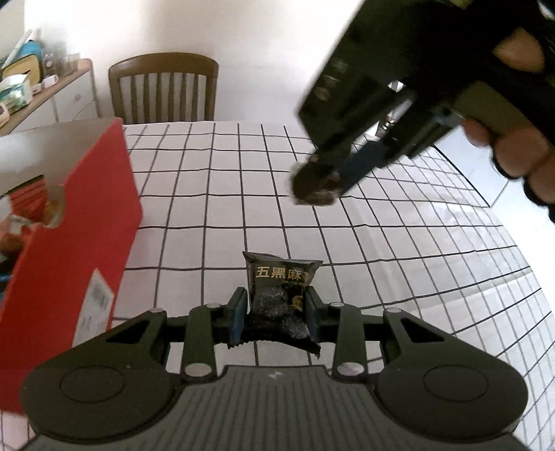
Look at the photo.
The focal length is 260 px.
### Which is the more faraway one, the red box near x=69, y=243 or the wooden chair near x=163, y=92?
the wooden chair

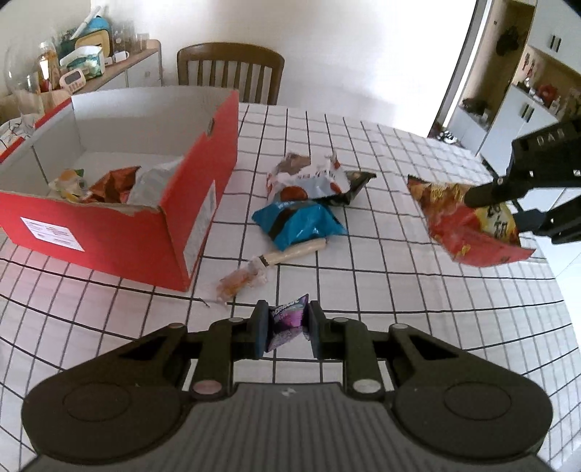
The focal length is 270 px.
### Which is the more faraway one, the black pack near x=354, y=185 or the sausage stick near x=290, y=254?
the black pack

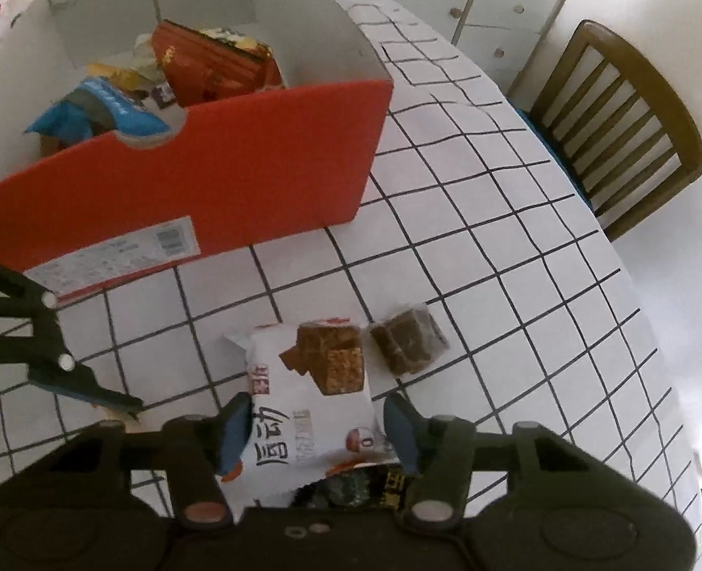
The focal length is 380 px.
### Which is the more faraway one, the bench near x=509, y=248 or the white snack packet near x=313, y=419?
the bench

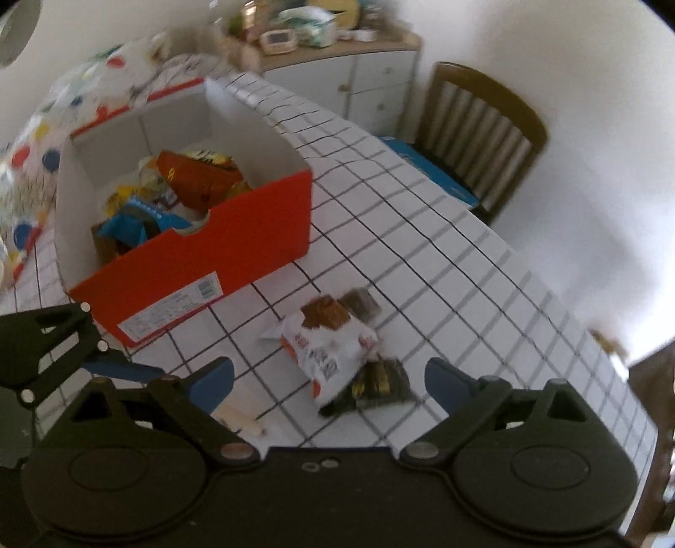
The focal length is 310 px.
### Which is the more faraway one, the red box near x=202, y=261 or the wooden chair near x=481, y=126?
the wooden chair

